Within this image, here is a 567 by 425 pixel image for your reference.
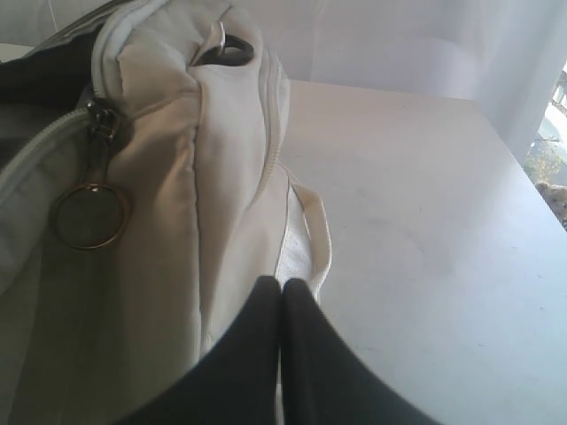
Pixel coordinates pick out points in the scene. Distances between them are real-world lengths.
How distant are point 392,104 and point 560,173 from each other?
1.120m

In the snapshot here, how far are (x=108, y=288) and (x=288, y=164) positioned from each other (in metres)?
0.309

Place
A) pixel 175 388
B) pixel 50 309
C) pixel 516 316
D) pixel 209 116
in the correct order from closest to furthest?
pixel 175 388 → pixel 209 116 → pixel 50 309 → pixel 516 316

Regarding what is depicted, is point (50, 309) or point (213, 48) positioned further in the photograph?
point (213, 48)

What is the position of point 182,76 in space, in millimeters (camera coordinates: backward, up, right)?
(-172, 47, -39)

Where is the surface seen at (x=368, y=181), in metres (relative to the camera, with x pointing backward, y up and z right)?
(-0.477, 0.015, 0.095)

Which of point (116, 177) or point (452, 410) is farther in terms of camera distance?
point (452, 410)

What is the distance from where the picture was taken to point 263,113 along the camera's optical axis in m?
0.204

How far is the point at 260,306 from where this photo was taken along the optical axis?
0.097m

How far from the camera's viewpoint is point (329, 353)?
8.0cm

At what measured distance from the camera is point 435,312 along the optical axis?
0.335 m

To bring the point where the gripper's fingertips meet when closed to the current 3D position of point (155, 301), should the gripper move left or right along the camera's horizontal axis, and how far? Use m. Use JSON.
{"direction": "left", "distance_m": 0.053}

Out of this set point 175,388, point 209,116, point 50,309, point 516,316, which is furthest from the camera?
point 516,316

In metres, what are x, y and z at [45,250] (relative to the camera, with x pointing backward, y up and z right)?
(-0.183, -0.023, -0.098)

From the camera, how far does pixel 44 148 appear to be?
0.555 ft

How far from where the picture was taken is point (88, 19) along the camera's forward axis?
331 mm

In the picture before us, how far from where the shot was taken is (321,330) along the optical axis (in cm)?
8.9

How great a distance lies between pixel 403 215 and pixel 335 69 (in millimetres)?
380

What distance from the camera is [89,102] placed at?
0.573 ft

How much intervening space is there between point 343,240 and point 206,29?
8.27 inches

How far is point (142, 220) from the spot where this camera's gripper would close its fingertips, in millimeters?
91

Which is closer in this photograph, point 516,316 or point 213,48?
point 213,48

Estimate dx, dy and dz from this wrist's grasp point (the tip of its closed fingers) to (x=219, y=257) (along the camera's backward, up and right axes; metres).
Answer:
(-0.054, 0.007, -0.025)

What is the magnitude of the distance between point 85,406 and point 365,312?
0.194 m

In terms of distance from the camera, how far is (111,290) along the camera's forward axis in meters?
0.202

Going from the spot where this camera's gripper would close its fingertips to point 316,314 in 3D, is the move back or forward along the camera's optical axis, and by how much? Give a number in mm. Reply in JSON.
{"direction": "back", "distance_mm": 25}

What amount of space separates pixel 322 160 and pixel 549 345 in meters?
0.279
